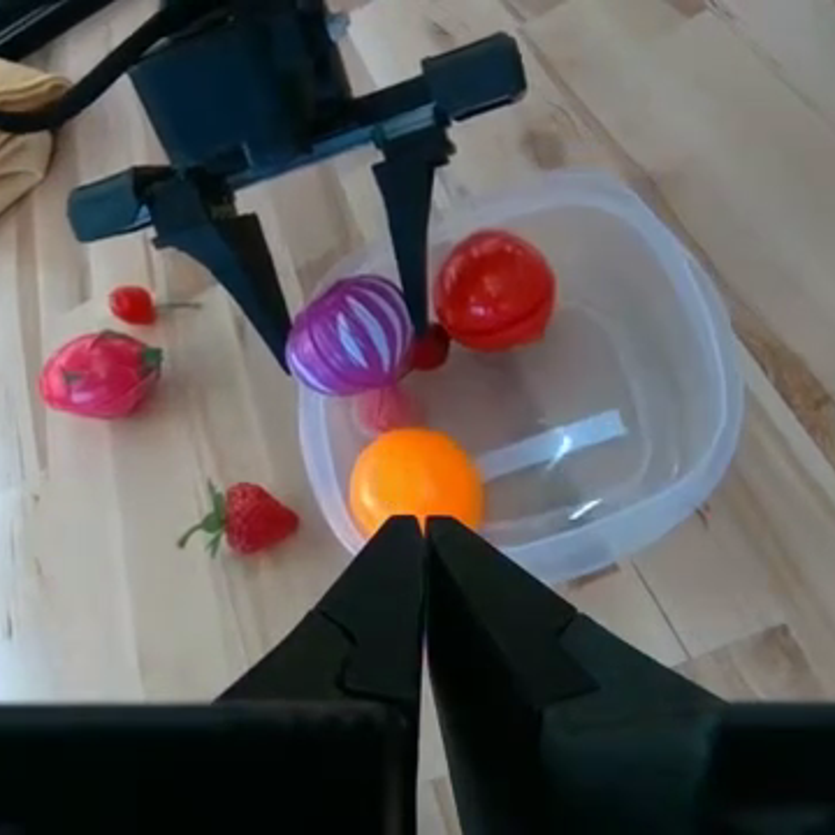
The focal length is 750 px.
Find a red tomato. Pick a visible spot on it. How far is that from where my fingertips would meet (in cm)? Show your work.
Where the fingertips would meet: at (435, 555), depth ≈ 11.0 cm
Red tomato: at (495, 284), depth ≈ 30.0 cm
Forward = object depth - fingertip depth = 30.0 - 11.0 = 19.0 cm
Right of the fingertips ≈ 4.2 cm
Down from the fingertips ≈ -7.5 cm
Distance = √(forward² + right² + down²) = √(19.0² + 4.2² + (-7.5)²) = 20.9 cm
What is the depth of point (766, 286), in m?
0.314
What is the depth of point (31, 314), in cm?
49.8
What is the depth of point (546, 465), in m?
0.317
